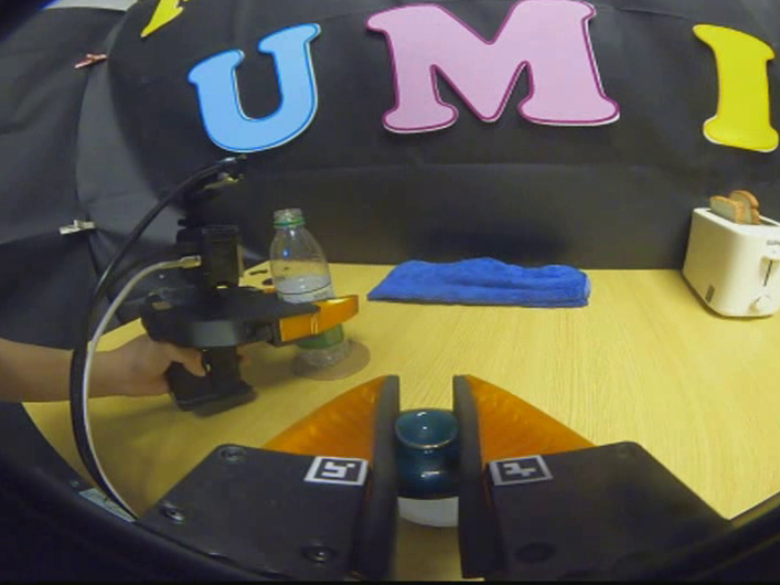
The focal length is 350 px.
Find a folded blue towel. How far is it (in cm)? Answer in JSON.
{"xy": [481, 284], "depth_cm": 58.1}
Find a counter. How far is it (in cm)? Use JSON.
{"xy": [655, 376], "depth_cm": 31.5}
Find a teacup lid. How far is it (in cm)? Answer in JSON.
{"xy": [426, 438], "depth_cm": 9.6}
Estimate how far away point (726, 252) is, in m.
0.373
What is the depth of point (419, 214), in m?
0.640
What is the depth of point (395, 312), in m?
0.570
